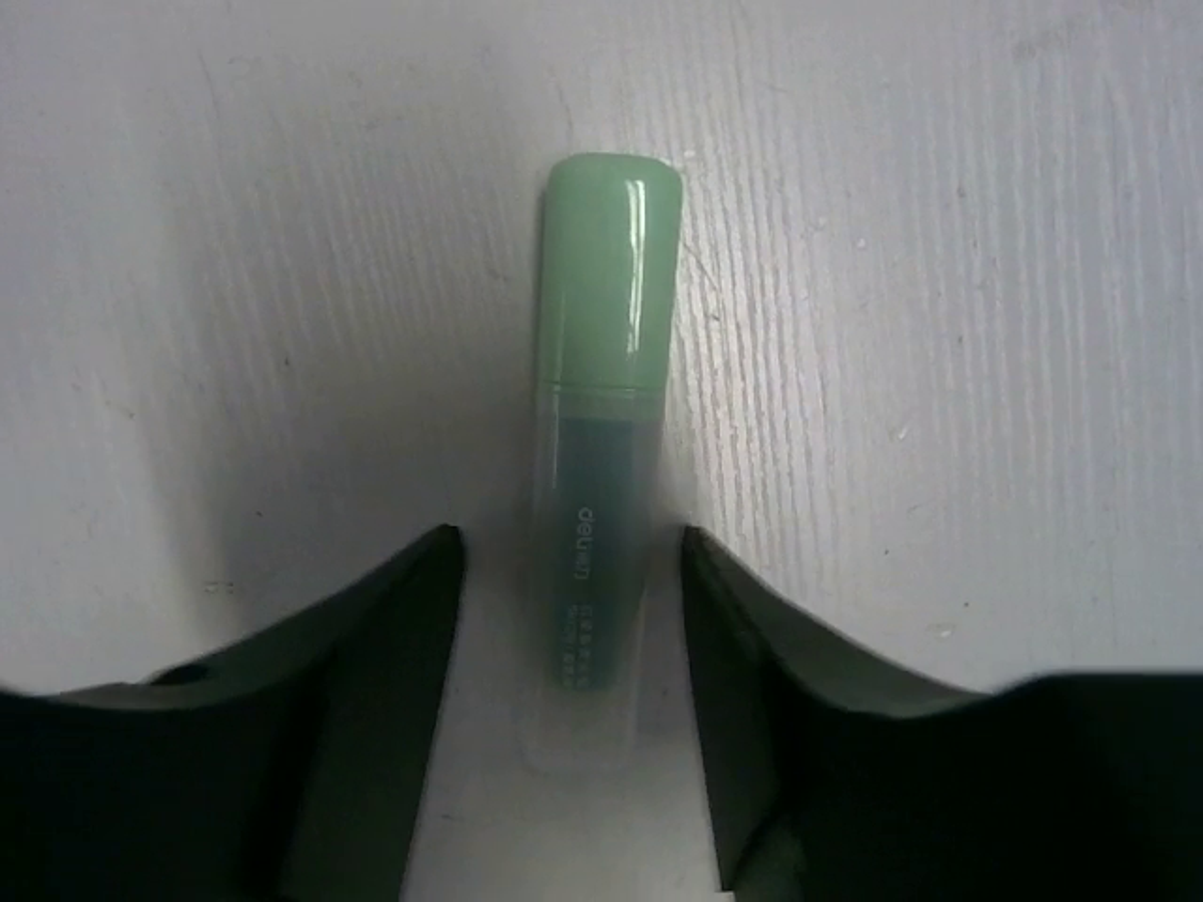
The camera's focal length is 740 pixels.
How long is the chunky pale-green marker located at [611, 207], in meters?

0.103 m

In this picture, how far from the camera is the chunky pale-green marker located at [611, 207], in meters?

0.132 m

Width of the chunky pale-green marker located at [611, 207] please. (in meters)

0.023 m

